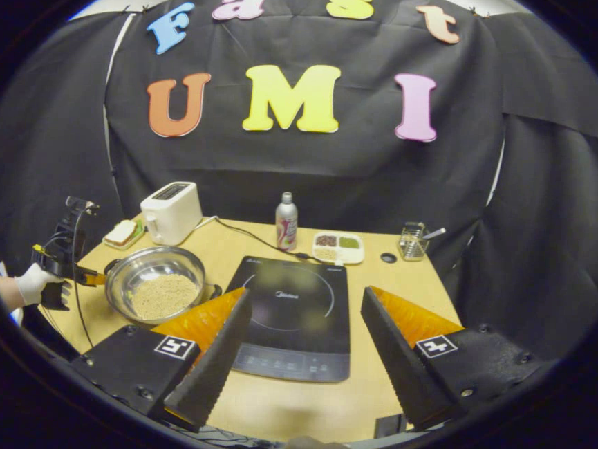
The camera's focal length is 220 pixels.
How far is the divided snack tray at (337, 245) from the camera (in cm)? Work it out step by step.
Physical size ≈ 16.6 cm
Edge pixels: (312, 244), (364, 250)
Size in the image = √((364 − 312)² + (250 − 244)²) = 52 px
Distance from the camera = focal length × physical size / size in the image = 220 × 16.6 / 52 = 70.2 cm
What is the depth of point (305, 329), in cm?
36.8
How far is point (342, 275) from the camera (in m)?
0.523
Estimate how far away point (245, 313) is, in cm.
12.6
